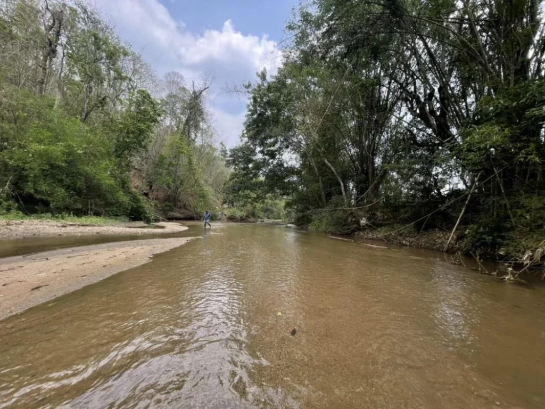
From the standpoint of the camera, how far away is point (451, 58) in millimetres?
10047

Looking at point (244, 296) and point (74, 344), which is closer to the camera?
point (74, 344)

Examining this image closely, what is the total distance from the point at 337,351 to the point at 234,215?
34.9m

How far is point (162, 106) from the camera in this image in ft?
71.3

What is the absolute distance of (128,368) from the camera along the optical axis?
7.04ft

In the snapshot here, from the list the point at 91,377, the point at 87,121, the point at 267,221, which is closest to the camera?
the point at 91,377

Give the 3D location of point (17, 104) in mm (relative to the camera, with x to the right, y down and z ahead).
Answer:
(-12791, -5012, 11938)

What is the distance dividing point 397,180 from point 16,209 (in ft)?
61.6

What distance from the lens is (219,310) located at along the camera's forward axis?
11.3 feet

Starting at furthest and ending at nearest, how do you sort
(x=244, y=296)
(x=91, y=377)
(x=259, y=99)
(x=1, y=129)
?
(x=259, y=99) → (x=1, y=129) → (x=244, y=296) → (x=91, y=377)

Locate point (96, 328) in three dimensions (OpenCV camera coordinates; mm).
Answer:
(-2102, 1474, 2832)

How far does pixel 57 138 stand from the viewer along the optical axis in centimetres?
1255

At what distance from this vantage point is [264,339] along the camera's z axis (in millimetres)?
2746

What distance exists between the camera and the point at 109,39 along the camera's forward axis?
1742 centimetres

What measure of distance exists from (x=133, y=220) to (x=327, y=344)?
17.8 m

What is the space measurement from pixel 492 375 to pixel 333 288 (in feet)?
8.38

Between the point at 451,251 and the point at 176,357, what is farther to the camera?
the point at 451,251

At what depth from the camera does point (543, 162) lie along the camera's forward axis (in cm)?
604

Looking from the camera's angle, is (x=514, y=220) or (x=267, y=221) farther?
(x=267, y=221)

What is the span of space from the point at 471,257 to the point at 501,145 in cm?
430

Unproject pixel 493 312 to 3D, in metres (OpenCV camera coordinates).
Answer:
(3.34, 1.64, 3.59)

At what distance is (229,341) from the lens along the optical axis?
266cm

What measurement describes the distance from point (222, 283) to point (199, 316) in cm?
147
